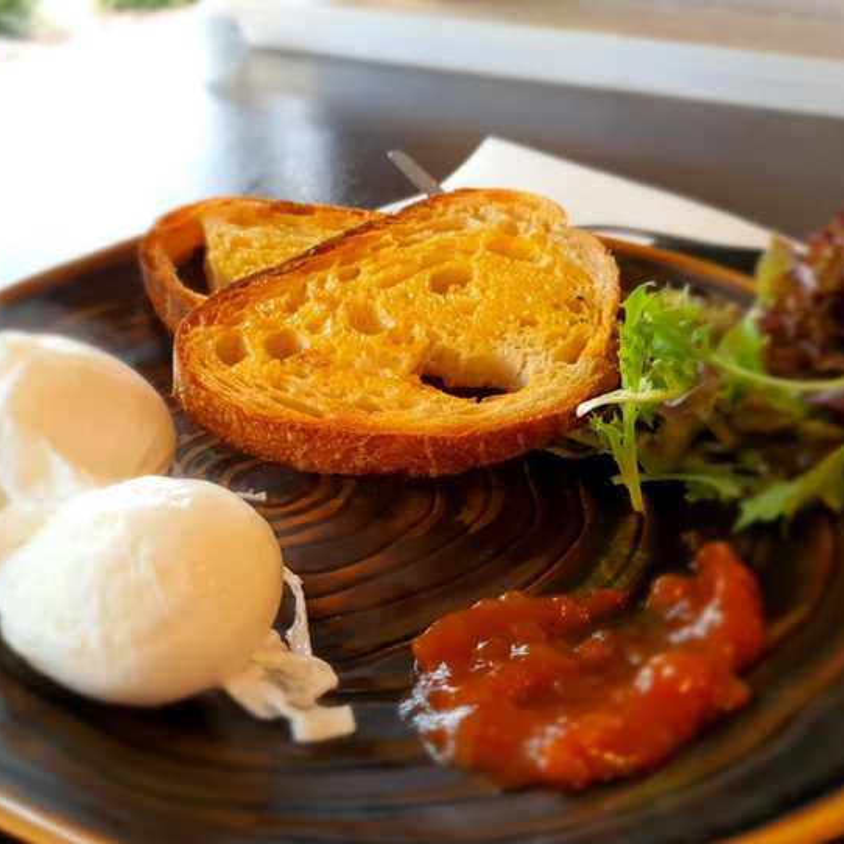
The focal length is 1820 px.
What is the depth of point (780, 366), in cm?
39.1
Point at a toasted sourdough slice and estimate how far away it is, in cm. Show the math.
Location: (408, 340)
Edge pixels: (178, 393), (617, 293)
Apparent size = √((617 - 178)² + (393 - 293)²) = 450 px
Actual size ≈ 11.5 cm
Depth = focal length · actual size / apparent size = 1820 · 11.5 / 450 = 46.5 cm
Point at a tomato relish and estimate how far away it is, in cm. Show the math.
Location: (586, 676)
Edge pixels: (411, 723), (763, 629)
Apparent size = √((763 - 411)² + (723 - 629)²) = 364 px
Actual size ≈ 7.2 cm
Depth = focal length · actual size / apparent size = 1820 · 7.2 / 364 = 36.0 cm
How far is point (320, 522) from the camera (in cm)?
41.6
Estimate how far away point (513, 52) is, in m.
0.762
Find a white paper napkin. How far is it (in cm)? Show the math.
Location: (600, 193)
Edge pixels: (388, 206), (768, 240)
Apparent size = √((768 - 388)² + (240 - 206)²) = 382 px
Actual size ≈ 12.5 cm
Depth = focal length · actual size / apparent size = 1820 · 12.5 / 382 = 59.6 cm
